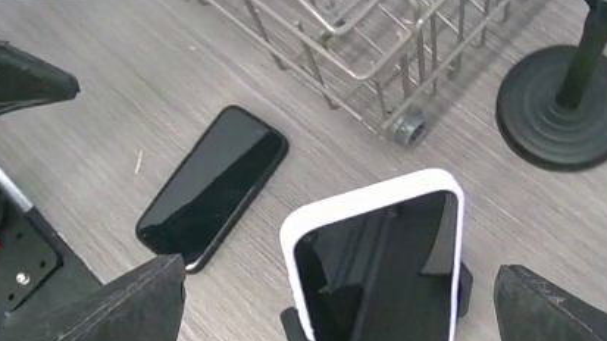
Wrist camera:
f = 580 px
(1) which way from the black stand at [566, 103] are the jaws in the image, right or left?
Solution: Left
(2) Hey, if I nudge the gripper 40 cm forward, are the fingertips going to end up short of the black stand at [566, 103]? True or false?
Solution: False
